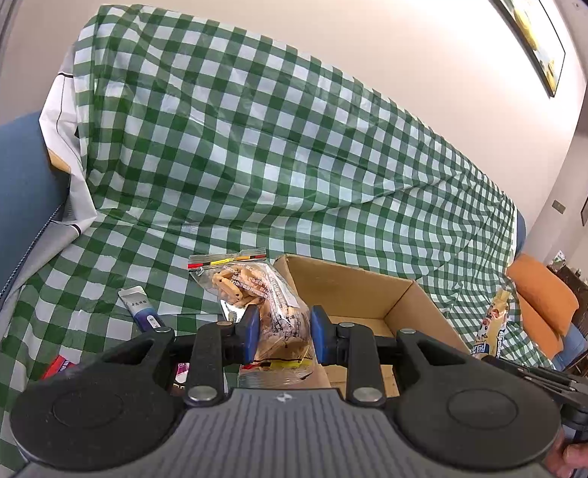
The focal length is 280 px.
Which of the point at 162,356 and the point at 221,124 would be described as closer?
the point at 162,356

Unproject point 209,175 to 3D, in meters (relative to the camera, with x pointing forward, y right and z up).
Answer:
(0.509, -0.159, 0.121)

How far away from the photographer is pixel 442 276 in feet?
2.776

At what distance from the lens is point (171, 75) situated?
42.2 cm

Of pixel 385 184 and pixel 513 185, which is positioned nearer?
pixel 385 184

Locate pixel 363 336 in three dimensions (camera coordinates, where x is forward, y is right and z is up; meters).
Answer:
(0.092, 0.024, -0.034)

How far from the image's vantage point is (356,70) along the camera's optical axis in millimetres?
679

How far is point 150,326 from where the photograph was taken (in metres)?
0.315

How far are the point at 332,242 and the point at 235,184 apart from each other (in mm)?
272

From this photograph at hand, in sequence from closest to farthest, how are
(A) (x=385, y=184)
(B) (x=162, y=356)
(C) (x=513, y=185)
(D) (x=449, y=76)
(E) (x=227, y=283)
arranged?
(B) (x=162, y=356), (E) (x=227, y=283), (A) (x=385, y=184), (D) (x=449, y=76), (C) (x=513, y=185)

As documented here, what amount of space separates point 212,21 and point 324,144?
380 millimetres

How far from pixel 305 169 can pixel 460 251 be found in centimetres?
69.3

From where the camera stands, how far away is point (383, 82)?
71.7cm

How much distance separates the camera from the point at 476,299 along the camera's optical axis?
0.922 m

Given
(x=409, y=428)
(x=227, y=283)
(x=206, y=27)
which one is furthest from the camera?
(x=206, y=27)

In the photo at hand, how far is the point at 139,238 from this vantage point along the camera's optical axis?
1.445 ft

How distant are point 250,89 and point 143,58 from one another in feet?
0.745

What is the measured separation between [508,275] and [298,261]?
125.3 cm

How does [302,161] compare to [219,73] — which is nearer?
[219,73]

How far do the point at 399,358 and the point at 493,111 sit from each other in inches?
50.95

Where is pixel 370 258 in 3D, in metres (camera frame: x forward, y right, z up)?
(0.685, 0.191, -0.048)

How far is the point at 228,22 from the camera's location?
0.519 m

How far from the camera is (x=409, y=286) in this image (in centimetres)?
49.4
